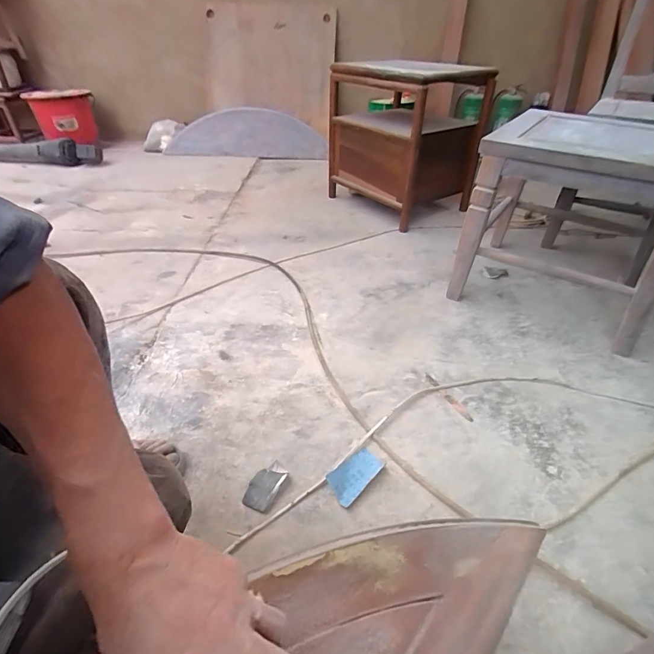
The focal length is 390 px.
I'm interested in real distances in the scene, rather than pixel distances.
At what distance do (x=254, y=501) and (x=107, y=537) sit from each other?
0.473 m

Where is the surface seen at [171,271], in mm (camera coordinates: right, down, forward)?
(-542, -193, 1336)

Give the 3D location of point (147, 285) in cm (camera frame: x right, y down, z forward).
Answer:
(-60.1, -14.0, 129.0)

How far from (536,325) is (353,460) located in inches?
27.11

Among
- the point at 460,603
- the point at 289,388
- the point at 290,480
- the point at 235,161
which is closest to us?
the point at 460,603

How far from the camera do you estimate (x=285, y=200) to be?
203.4 cm

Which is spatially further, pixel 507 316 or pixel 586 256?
pixel 586 256

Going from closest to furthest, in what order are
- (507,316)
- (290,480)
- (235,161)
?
(290,480) < (507,316) < (235,161)

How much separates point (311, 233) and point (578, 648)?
137.5 cm

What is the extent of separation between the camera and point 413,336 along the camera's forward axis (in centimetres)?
106.5

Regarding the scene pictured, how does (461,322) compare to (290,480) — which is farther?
(461,322)

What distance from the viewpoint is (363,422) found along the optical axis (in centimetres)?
83.1

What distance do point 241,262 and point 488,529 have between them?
115.0cm

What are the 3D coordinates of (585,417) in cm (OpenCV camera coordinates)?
(55.9, 19.6, 84.5)

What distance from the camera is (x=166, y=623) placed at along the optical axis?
0.787 ft

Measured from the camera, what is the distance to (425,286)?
124.4 cm

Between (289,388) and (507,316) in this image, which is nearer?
(289,388)

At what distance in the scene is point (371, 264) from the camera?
1370mm

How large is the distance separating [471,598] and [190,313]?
0.971 metres

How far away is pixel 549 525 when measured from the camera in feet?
2.189

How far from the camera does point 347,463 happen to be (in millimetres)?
745

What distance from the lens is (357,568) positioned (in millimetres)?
424

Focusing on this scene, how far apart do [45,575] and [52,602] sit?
27mm
